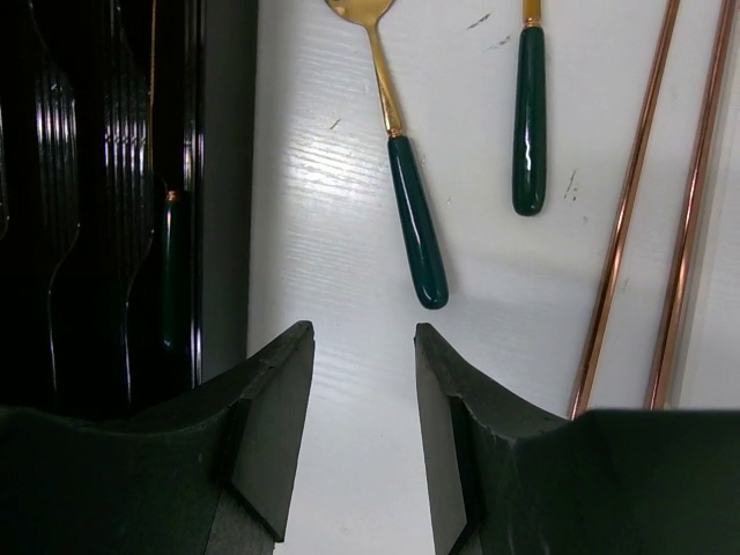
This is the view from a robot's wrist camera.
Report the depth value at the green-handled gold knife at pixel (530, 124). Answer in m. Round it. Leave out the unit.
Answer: 0.20
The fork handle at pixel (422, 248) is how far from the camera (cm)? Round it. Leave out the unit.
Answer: 22
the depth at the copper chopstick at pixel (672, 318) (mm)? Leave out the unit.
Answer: 212
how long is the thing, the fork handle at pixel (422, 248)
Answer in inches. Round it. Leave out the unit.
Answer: 3
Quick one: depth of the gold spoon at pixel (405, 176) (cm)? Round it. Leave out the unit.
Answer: 21
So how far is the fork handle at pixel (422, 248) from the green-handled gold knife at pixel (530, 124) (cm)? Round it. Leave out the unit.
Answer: 7
